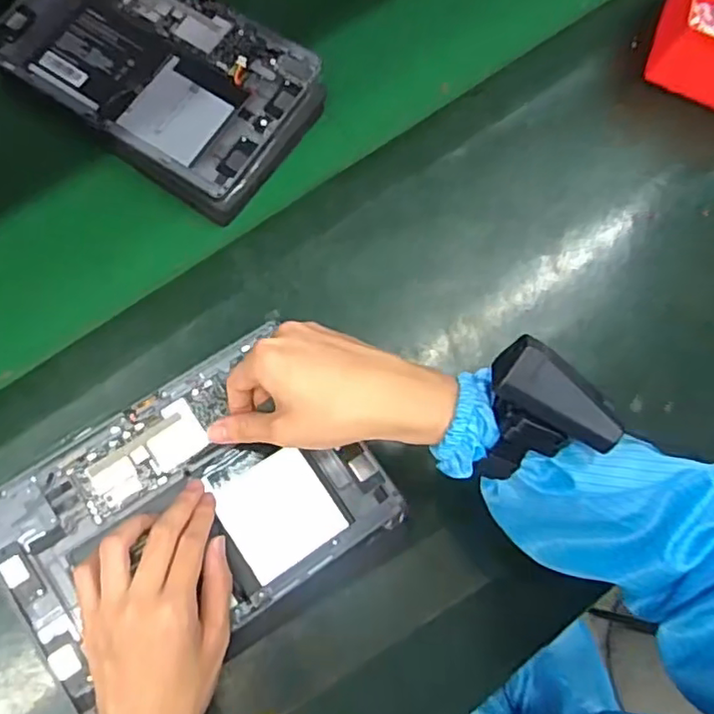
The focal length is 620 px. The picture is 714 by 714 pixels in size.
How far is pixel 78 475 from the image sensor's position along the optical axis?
1.307 ft

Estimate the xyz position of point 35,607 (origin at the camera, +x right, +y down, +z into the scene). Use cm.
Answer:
(-21.0, 16.3, 36.9)

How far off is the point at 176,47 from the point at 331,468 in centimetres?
39.2

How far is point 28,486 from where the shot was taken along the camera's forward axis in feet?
1.274

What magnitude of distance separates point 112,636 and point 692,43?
28.91 inches

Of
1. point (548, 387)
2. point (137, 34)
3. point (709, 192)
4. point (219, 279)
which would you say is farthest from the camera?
point (709, 192)

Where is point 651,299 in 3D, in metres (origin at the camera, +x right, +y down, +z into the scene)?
(0.238, -0.046, 0.555)

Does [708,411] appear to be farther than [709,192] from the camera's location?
No

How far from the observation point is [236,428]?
39.2 centimetres

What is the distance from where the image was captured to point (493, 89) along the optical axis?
0.595m

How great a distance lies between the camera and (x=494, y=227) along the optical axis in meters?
0.550

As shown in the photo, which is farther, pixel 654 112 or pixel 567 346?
pixel 654 112

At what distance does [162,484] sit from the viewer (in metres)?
0.409

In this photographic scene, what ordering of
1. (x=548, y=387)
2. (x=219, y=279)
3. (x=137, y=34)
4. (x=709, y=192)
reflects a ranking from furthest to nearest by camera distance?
(x=709, y=192) → (x=137, y=34) → (x=219, y=279) → (x=548, y=387)

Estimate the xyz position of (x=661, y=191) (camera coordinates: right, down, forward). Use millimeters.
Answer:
(264, -146, 603)

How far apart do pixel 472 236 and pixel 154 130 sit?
280 millimetres

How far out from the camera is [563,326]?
545 mm

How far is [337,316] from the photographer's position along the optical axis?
49.3cm

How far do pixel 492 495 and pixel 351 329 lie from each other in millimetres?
171

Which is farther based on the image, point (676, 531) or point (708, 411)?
point (708, 411)

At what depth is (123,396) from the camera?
45.1 cm

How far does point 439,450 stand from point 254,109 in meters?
0.343

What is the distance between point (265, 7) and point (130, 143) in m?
0.316
